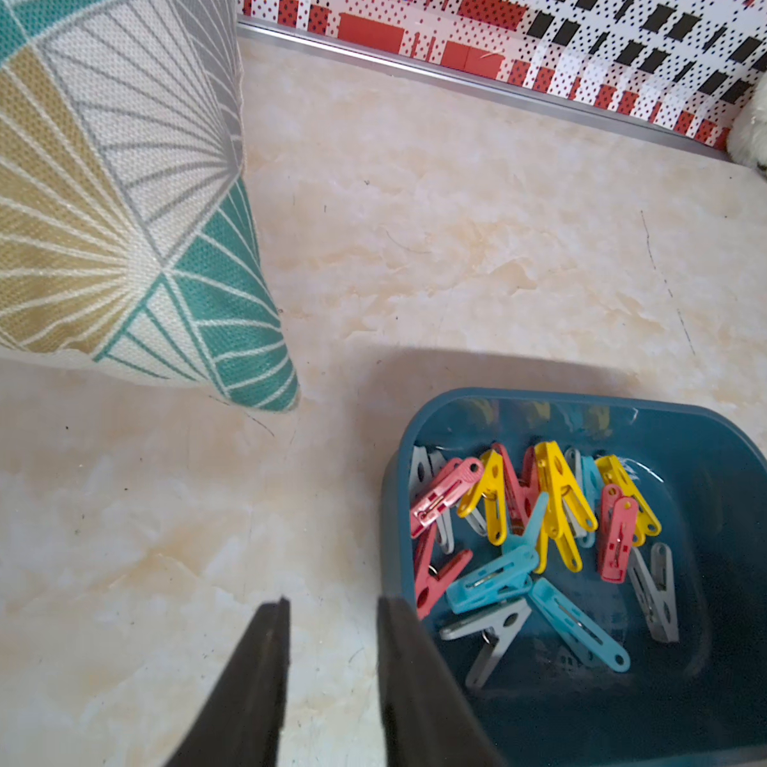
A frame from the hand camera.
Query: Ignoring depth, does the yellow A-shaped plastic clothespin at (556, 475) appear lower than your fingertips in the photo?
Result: no
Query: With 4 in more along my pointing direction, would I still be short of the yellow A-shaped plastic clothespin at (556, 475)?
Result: yes
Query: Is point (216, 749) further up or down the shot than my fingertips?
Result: down
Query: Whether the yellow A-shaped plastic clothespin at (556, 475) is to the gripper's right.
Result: yes
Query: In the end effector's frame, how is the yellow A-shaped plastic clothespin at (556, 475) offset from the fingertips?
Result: right: 5.6 in, down: 3.4 in and forward: 6.1 in
